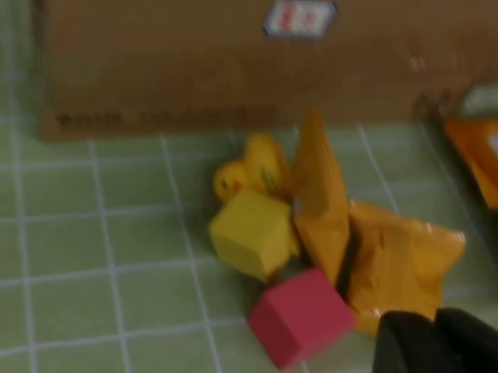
object length the small orange snack located at (319, 187) - 9 centimeters
gripper opening for the yellow block located at (252, 234) - 5 centimeters
camera range to the yellow block located at (252, 234) - 38 centimeters
measured depth of the yellow toy duck located at (262, 170) - 42 centimeters
